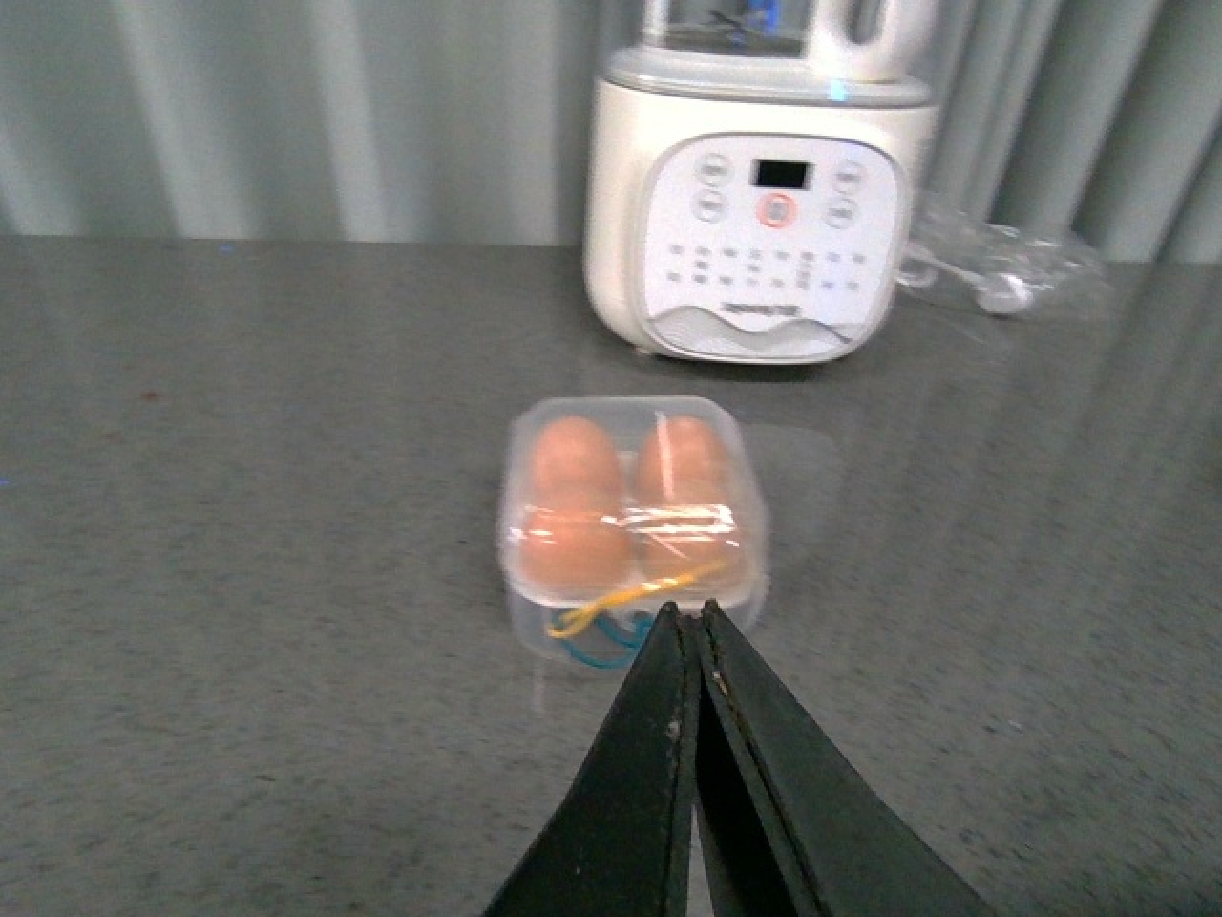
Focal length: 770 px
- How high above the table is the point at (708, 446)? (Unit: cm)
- around 5.8 cm
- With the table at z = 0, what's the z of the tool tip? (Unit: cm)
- around 15.4 cm
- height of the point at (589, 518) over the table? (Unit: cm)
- around 5.7 cm
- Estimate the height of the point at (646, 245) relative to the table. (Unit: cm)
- around 8.9 cm
